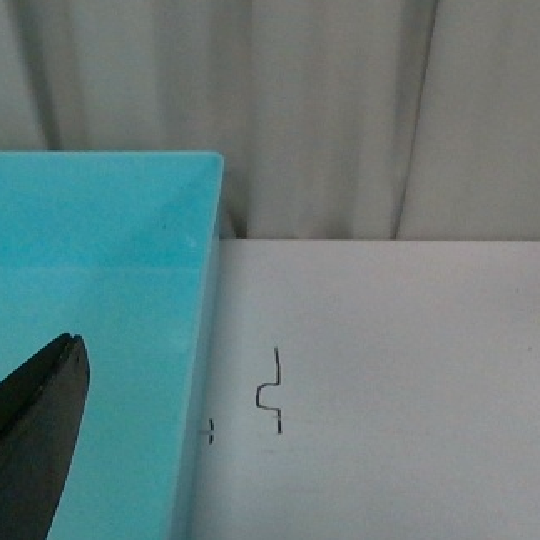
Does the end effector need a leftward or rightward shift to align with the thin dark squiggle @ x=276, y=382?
My answer: left.

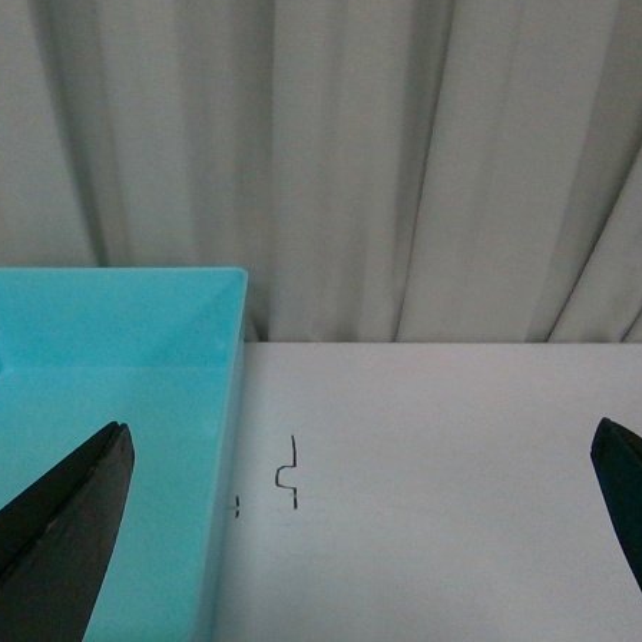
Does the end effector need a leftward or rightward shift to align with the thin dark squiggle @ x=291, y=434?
My answer: left.

